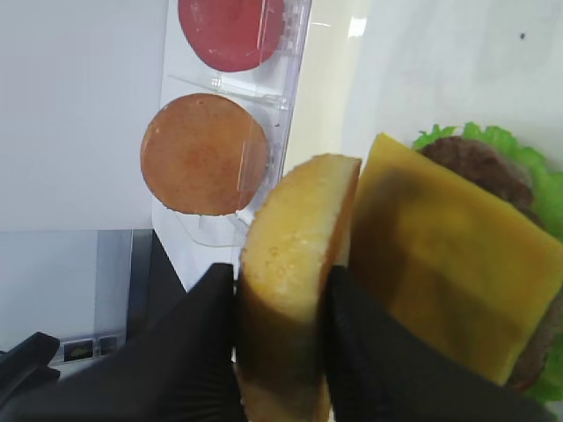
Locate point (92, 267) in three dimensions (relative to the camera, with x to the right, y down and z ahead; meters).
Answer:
(-0.563, 0.206, 1.273)

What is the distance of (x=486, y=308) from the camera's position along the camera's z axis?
0.117m

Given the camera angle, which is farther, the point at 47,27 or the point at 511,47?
the point at 47,27

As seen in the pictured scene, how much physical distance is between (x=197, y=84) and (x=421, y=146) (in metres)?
0.423

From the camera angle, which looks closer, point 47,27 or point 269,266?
point 269,266

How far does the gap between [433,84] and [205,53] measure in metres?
0.180

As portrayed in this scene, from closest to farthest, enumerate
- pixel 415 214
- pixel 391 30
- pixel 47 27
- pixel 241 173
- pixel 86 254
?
pixel 415 214 → pixel 391 30 → pixel 241 173 → pixel 47 27 → pixel 86 254

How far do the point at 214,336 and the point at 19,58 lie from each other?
715mm

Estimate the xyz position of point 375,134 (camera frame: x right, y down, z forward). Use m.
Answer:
(0.049, -0.034, 0.232)

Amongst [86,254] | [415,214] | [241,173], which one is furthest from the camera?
[86,254]

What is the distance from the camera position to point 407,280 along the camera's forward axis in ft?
0.480

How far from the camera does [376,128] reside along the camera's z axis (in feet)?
0.757

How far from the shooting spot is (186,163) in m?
0.321

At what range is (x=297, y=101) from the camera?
26.8 cm

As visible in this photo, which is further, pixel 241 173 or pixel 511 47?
pixel 241 173

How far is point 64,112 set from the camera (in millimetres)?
698

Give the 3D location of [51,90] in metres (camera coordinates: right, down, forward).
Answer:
(-0.365, -0.168, 0.680)

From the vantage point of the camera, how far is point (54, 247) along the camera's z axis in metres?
1.207

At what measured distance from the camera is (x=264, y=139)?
341mm

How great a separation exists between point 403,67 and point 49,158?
0.665 metres

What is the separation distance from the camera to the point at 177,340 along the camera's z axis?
77 mm

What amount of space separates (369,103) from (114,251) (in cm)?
89.3

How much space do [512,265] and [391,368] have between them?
6.1cm
